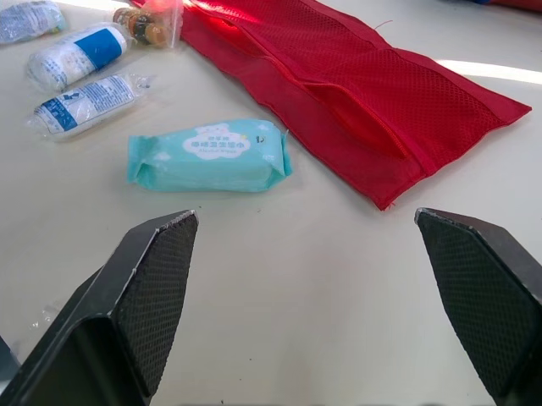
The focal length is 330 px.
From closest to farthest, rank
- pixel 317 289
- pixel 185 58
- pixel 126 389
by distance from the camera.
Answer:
pixel 126 389, pixel 317 289, pixel 185 58

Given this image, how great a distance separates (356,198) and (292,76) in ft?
0.442

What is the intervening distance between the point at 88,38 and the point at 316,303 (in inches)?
12.25

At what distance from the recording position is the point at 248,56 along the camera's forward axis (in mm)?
306

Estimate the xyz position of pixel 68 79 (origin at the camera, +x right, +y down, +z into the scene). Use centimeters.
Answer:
(-18.3, -11.2, 29.2)

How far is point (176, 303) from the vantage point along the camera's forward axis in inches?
3.21

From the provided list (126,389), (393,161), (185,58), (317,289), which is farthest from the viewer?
(185,58)

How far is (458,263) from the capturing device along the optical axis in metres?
0.079

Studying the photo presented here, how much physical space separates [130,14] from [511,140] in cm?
37.1

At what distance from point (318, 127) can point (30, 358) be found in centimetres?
21.7

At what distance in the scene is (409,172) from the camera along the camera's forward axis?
0.219 metres

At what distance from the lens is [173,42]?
1.116 ft

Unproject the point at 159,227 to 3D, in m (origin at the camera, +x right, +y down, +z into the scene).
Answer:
(-0.027, 0.006, 0.077)

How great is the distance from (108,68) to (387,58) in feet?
0.882

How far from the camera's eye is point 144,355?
0.209ft

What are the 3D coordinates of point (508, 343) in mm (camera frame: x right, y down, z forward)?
(45, 27, 63)

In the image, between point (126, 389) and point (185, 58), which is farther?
point (185, 58)

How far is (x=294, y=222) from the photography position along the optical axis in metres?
0.196

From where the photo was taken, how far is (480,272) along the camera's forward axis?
0.070 meters

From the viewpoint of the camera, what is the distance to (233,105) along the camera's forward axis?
0.276m

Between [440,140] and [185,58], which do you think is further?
[185,58]

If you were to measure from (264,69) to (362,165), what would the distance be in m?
0.131

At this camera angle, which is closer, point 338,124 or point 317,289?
point 317,289
